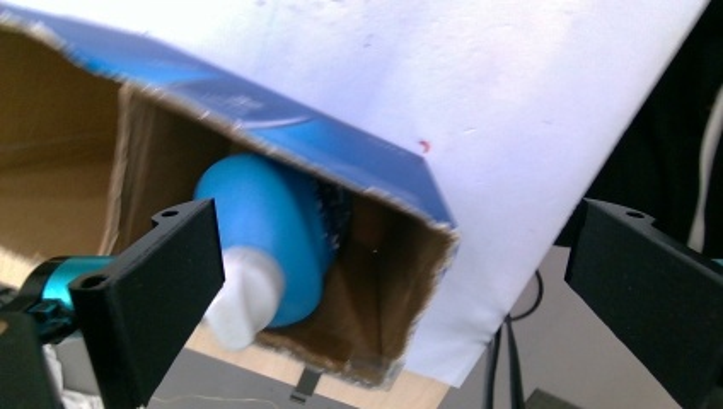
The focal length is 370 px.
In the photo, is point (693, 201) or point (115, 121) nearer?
point (115, 121)

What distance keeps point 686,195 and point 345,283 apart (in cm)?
40.5

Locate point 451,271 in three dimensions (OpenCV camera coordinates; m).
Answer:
(0.084, 0.063, 0.349)

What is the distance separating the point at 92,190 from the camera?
0.245m

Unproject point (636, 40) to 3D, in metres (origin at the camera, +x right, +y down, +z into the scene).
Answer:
(0.212, -0.127, 0.283)

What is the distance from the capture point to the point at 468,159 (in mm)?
316

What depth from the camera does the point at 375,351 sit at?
0.212 m

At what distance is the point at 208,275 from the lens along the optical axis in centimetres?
9.0

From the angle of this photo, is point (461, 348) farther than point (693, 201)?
No

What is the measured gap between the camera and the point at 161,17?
0.288m

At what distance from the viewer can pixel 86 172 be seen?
0.259m

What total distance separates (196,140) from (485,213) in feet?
0.789

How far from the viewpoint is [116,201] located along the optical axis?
6.36 inches

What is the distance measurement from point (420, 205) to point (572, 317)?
3.938 feet

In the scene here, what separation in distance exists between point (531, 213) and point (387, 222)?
128mm

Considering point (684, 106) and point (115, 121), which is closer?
point (115, 121)

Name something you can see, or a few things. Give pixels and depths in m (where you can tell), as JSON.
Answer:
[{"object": "box", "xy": [292, 138]}, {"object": "bottle", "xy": [277, 227], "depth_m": 0.159}]

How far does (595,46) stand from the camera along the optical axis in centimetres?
28.5
